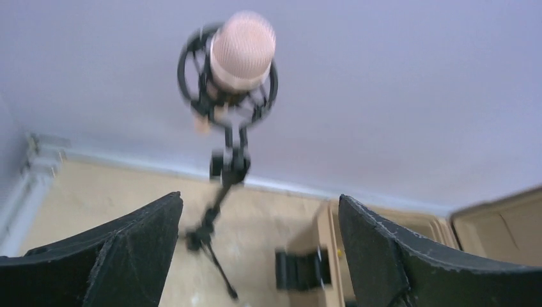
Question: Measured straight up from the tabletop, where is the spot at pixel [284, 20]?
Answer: approx. 34.3 centimetres

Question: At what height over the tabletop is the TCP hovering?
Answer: approx. 36.1 centimetres

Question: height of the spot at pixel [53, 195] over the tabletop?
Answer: approx. 0.0 centimetres

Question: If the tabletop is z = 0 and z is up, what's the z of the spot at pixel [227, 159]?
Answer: approx. 28.3 centimetres

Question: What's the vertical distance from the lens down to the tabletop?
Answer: approx. 49.2 centimetres

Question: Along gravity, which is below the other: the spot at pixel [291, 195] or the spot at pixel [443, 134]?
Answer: the spot at pixel [291, 195]

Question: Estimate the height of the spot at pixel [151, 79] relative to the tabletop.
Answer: approx. 20.0 centimetres

